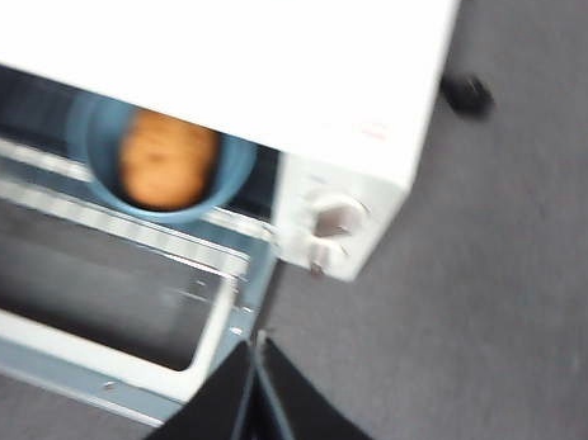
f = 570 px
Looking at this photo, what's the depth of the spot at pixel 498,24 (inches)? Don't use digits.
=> Twenty-five inches.
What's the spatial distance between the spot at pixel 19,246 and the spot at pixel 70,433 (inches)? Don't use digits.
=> Seven inches.
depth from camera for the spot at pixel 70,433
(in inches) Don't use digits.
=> Seventeen inches.
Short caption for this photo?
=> Blue bowl inside a white toaster oven
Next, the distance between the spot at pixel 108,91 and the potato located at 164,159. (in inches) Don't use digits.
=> Three inches.
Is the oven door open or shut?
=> The oven door is open.
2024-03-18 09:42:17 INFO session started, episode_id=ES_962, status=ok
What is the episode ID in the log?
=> ES_962
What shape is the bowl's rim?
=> The bowl's rim is round.
